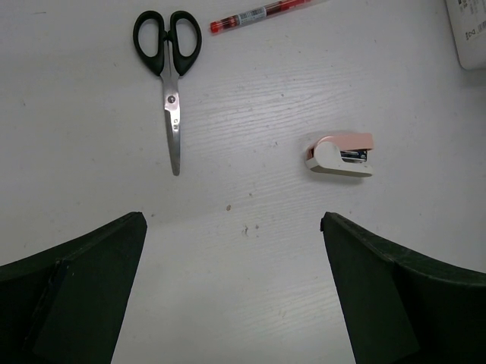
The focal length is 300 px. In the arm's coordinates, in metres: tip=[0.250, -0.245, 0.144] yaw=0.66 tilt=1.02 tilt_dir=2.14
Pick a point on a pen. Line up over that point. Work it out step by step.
Pen: pixel (257, 14)
Spot straight below the gripper: (218, 221)
Gap right in the image ≈ 0.035 m
Gap up in the image ≈ 0.205 m
Image right, in the arm's axes = (cos(yaw), sin(yaw)) = (cos(0.66), sin(0.66)) = (0.790, 0.613)
Image up, in the arm's axes = (-sin(yaw), cos(yaw)) = (-0.613, 0.790)
Move = gap right × image right + gap up × image up = 0.035 × (0.790, 0.613) + 0.205 × (-0.613, 0.790) = (-0.098, 0.183) m
Goal = tip + move = (0.250, -0.245) + (-0.098, 0.183) = (0.152, -0.062) m
Distance to move = √((-0.098)² + 0.183²) = 0.208 m
Lined up to begin with (within 0.02 m)? 0.208 ≥ 0.02, so no
